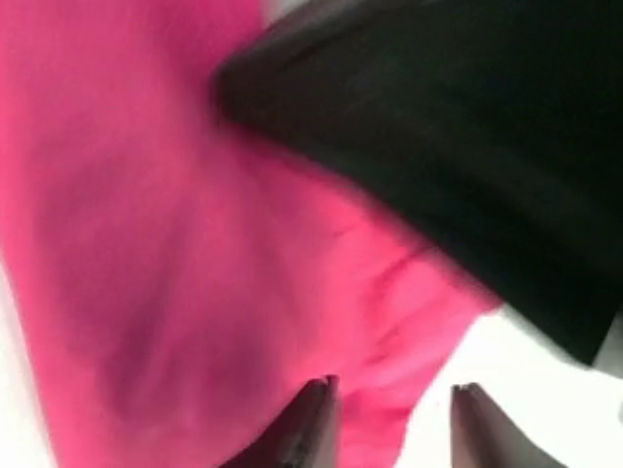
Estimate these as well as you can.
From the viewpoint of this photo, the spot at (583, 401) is 0.215 m away.
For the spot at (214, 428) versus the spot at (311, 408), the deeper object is the spot at (214, 428).
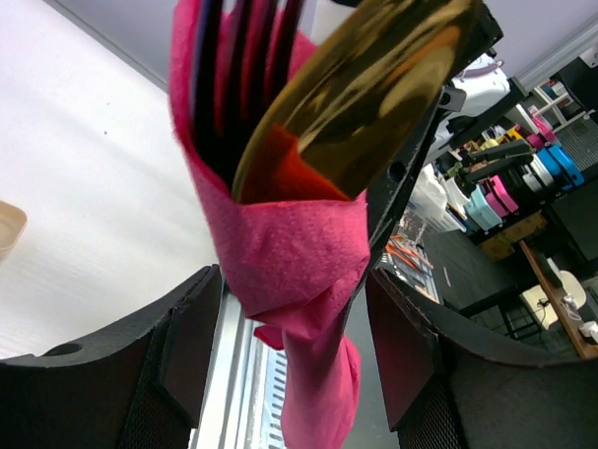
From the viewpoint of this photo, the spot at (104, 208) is 0.431 m away.
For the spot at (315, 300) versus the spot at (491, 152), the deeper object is the spot at (491, 152).
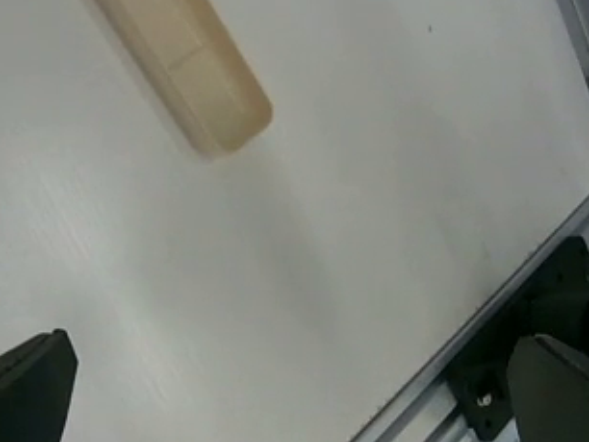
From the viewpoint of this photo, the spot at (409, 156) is 0.537 m away.
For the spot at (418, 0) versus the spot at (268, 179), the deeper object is the spot at (418, 0).
